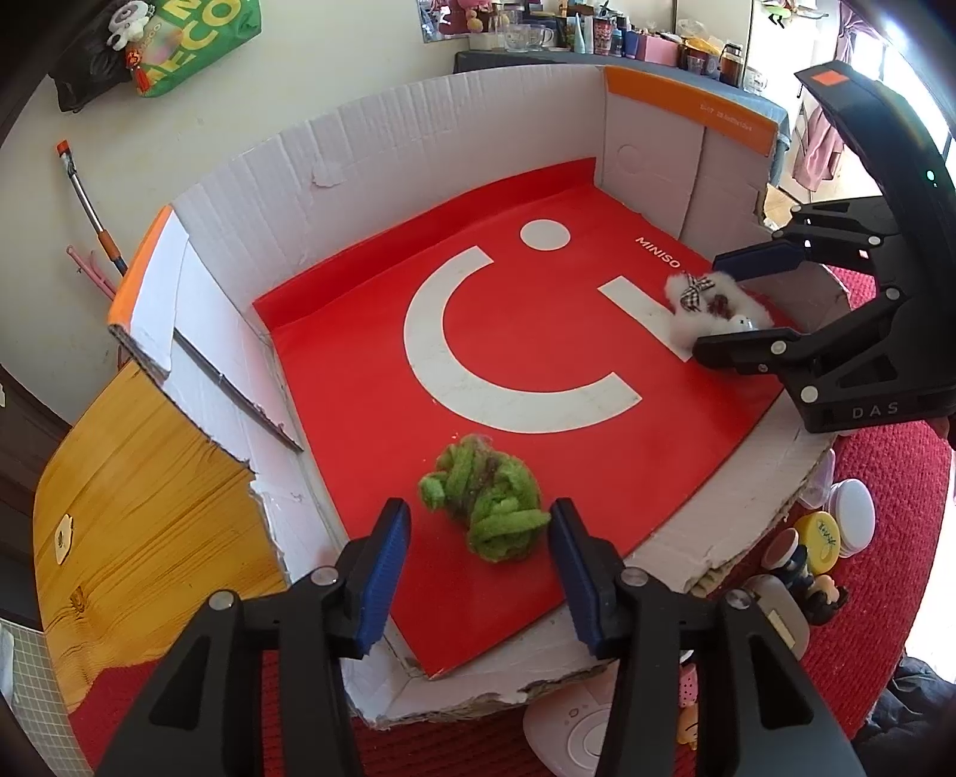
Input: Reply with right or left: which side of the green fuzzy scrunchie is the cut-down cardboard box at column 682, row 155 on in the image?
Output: right
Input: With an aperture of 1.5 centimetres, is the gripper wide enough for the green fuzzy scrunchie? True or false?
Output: False.
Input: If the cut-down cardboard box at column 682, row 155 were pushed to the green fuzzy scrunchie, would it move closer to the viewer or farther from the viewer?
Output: closer
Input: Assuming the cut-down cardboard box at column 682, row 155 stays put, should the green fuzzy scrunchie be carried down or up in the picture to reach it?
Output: up
